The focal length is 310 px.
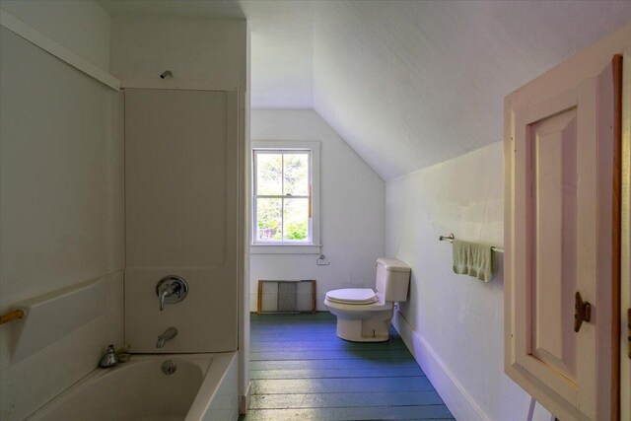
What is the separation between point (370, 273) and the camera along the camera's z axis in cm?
343

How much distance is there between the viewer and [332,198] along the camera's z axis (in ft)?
11.3

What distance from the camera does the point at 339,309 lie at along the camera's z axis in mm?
2598

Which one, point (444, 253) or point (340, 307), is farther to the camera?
point (340, 307)

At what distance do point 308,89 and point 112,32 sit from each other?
1545 millimetres

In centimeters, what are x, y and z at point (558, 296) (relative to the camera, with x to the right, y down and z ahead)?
(54, 19, 68)

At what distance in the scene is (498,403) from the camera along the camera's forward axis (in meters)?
1.36

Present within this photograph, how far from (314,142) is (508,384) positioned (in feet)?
9.00

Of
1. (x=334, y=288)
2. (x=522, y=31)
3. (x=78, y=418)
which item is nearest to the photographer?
(x=522, y=31)

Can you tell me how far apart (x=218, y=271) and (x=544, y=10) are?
1698 mm

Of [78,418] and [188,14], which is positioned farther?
[188,14]

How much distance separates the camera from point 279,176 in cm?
354

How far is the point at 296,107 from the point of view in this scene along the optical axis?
3.37m

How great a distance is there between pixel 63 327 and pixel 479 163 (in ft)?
6.67

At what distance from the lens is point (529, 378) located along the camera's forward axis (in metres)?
0.76

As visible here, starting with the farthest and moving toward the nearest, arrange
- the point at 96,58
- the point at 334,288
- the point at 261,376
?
the point at 334,288 → the point at 261,376 → the point at 96,58

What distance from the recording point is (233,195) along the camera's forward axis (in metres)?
1.73

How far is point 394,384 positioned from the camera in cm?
207

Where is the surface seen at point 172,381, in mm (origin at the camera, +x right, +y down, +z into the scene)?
(-748, 890, 1599)

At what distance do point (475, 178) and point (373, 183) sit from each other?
1.92 metres

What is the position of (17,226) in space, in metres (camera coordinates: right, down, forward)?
(-1.10, 0.06, 1.13)

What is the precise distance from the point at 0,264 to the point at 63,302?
0.29 meters

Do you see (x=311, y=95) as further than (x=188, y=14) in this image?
Yes
